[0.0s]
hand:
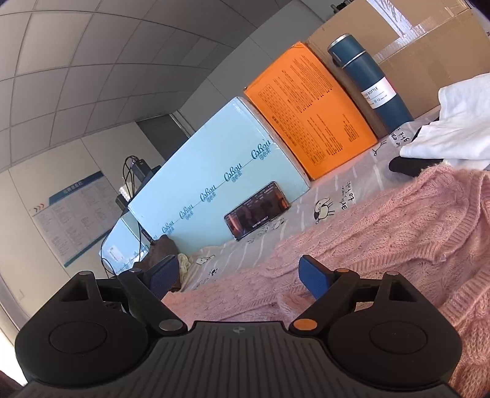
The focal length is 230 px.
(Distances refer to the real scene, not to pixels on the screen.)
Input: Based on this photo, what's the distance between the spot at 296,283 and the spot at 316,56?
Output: 1.4 ft
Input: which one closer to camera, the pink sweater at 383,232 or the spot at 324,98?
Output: The pink sweater at 383,232
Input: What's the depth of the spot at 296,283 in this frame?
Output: 0.7 ft
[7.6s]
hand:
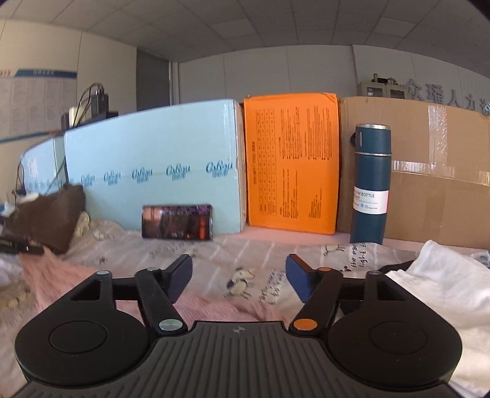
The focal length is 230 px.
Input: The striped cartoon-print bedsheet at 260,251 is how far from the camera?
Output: 1.3 ft
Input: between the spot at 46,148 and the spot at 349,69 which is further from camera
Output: The spot at 349,69
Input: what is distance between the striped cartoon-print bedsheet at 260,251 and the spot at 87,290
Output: 1.1 ft
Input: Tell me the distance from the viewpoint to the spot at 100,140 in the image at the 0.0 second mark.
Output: 9.2 ft
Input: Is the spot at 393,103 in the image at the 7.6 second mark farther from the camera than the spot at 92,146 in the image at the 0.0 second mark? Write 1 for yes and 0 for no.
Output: 0
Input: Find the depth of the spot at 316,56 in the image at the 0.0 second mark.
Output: 1.3 ft
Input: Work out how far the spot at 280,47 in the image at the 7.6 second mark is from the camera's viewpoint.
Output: 10.9 ft
